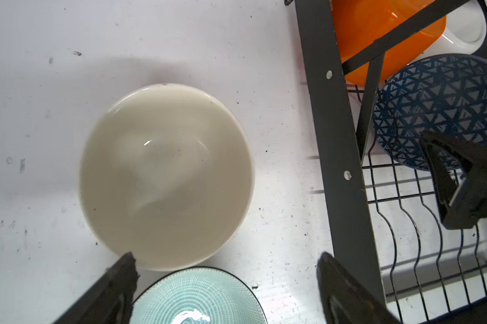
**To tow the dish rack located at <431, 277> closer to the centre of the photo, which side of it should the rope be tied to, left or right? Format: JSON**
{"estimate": "left"}

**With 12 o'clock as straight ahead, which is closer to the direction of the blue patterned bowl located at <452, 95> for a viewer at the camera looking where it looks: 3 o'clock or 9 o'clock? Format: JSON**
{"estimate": "3 o'clock"}

